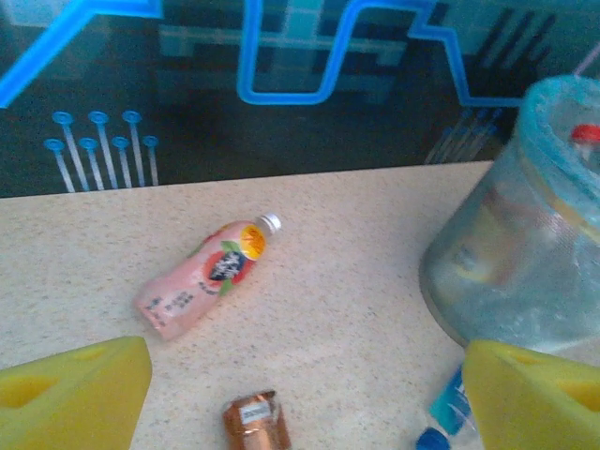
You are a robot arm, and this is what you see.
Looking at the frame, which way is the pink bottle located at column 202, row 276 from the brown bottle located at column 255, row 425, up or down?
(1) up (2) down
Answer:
1
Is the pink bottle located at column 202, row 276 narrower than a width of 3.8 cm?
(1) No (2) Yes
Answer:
1
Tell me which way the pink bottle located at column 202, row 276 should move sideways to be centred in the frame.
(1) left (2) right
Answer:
2
